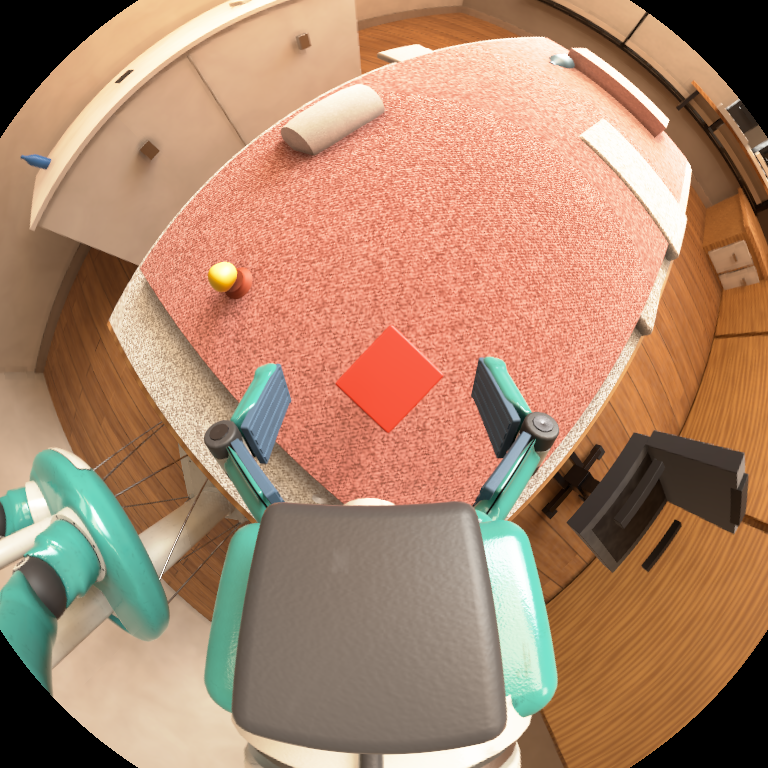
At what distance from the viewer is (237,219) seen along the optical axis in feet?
1.189

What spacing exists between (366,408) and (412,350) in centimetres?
5.3

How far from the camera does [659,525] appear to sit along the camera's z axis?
0.903 metres

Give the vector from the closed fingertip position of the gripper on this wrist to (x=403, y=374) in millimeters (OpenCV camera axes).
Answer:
(16, -4, 59)

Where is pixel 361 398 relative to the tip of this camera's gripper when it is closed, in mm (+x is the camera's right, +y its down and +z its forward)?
(-14, 13, 60)

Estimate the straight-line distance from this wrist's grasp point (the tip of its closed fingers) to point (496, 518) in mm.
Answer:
86

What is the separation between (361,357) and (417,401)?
0.168 ft

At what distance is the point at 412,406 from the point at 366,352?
51 mm

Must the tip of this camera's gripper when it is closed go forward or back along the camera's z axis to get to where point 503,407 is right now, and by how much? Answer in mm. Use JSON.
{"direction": "back", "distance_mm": 35}

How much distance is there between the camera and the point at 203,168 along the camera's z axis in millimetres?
946

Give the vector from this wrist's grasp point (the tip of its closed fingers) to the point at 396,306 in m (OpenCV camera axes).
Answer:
(0.019, -0.104, 0.233)

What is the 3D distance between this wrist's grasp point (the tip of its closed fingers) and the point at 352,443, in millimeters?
260

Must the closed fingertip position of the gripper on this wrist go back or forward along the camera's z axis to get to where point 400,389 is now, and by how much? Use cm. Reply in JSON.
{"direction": "forward", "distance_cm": 6.0}

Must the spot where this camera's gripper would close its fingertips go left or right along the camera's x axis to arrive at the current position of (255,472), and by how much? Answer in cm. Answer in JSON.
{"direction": "left", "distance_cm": 3.9}

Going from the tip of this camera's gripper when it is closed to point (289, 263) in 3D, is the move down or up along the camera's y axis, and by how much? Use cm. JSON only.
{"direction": "up", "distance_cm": 17.7}

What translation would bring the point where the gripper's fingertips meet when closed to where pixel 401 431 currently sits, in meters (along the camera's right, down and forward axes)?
(0.026, 0.069, 0.241)

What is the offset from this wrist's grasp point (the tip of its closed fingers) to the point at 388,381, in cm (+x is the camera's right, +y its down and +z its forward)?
(0.5, 0.1, 5.9)

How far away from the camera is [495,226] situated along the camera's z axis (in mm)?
361

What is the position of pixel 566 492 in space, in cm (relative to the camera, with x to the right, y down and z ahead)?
(93.6, 55.6, 111.7)

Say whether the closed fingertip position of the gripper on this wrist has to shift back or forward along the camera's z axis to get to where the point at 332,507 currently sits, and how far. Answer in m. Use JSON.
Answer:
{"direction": "back", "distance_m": 0.101}
